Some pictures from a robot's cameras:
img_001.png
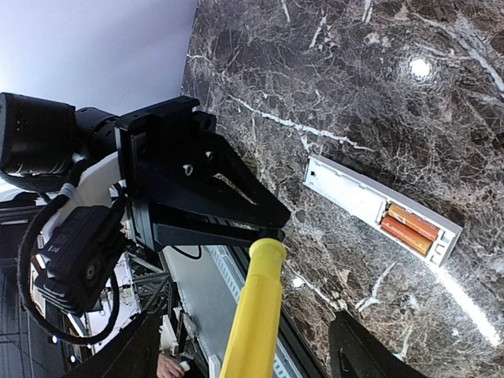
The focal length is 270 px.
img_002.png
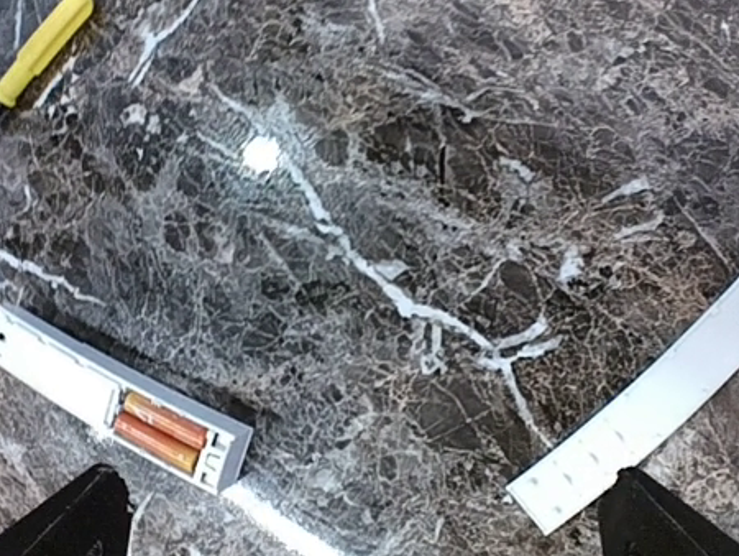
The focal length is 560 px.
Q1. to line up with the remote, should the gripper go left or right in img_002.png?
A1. left

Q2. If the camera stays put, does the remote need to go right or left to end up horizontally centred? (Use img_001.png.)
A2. left

